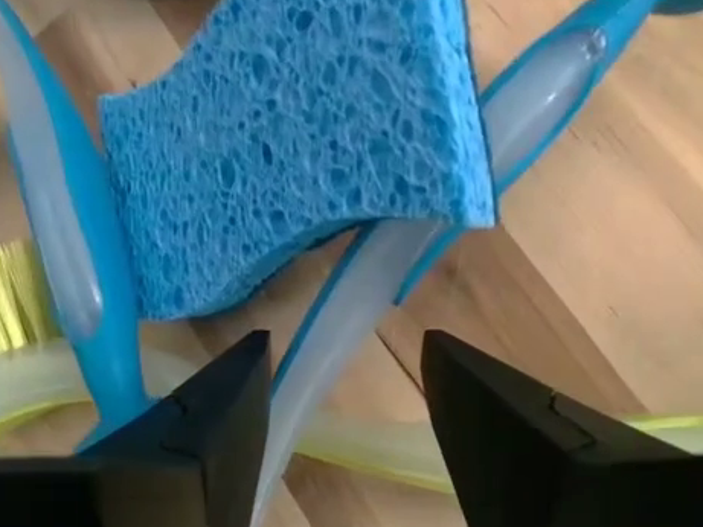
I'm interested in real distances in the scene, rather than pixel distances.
Q1. How far do you reckon the spot at pixel [439, 145] is from the spot at pixel [461, 316]? A rough figure will do.
A1. about 6cm

Q2. Camera-to-spot at pixel [432, 316] range? A rough figure will do.
A2. about 13cm

Q3. Give the 3D distance separating the spot at pixel [398, 148] and the spot at pixel [253, 410]. A rough figure will do.
A3. about 5cm

